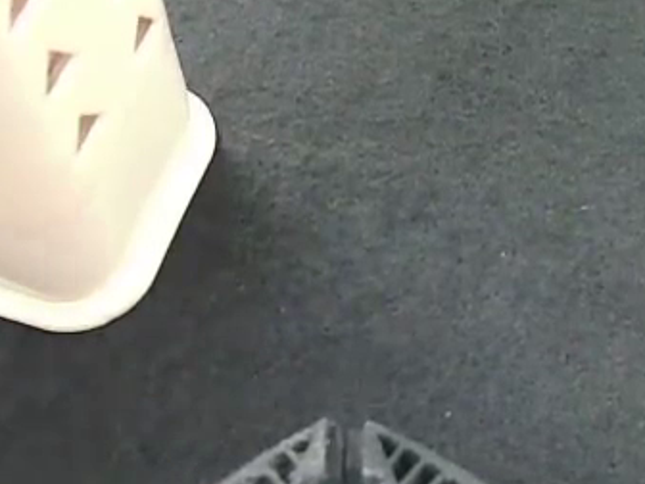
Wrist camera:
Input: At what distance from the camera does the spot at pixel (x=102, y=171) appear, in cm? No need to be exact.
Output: Close to 17 cm.
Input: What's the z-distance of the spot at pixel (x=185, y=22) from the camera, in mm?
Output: Approximately 233 mm.
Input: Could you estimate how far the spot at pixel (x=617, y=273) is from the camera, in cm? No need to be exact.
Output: Approximately 19 cm.
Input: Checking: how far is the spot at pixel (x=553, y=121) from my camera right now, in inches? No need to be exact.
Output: Looks like 8 in.
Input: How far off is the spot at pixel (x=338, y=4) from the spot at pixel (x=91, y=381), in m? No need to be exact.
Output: That's roughly 0.12 m.
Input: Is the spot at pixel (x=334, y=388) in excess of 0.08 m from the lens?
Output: Yes.
